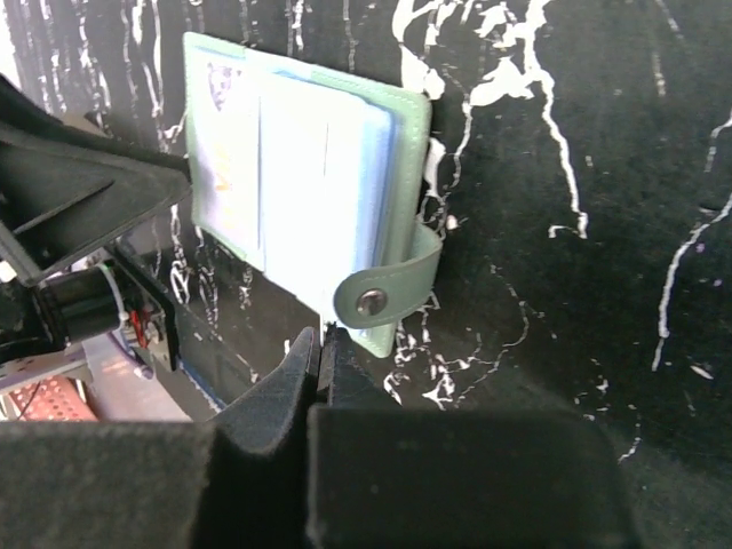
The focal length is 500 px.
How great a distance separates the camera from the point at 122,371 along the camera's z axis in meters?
0.57

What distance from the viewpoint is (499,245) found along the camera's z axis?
0.15 m

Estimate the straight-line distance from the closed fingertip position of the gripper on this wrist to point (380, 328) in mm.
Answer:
51

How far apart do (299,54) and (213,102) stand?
62 millimetres

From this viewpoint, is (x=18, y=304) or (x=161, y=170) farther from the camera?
(x=18, y=304)

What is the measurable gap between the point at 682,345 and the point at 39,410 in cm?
86.8

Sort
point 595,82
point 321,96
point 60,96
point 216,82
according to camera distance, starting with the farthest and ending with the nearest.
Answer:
point 60,96 > point 216,82 > point 321,96 > point 595,82

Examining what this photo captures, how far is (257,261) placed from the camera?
24.7 cm

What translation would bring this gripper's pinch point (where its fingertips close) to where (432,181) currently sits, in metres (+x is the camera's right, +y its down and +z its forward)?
(0.035, -0.050, 0.017)

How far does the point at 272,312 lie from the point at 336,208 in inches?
3.86

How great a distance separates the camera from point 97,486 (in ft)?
0.10

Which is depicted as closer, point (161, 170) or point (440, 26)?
point (440, 26)

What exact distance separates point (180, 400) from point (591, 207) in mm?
405

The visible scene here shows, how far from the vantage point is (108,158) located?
0.748 ft

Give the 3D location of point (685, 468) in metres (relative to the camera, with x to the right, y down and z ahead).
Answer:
(0.085, 0.051, 0.132)

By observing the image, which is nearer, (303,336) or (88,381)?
(303,336)

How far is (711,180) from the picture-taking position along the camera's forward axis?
0.362ft

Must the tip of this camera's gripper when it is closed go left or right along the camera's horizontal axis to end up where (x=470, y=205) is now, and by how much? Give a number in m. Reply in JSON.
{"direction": "right", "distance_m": 0.046}

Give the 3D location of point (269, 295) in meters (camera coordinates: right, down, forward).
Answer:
(-0.052, 0.011, 0.266)

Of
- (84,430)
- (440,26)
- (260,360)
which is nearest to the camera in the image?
(84,430)

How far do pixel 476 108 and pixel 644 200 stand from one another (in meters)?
0.05

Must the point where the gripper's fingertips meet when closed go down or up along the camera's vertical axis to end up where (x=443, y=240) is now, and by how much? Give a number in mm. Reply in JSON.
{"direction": "up", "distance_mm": 31}

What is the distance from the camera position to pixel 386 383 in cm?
21.5

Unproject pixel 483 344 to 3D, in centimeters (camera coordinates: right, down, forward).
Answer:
(4.0, 2.4, 17.0)

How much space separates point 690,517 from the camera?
135 millimetres

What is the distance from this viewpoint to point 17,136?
0.21m

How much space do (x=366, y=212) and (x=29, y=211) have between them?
163 mm
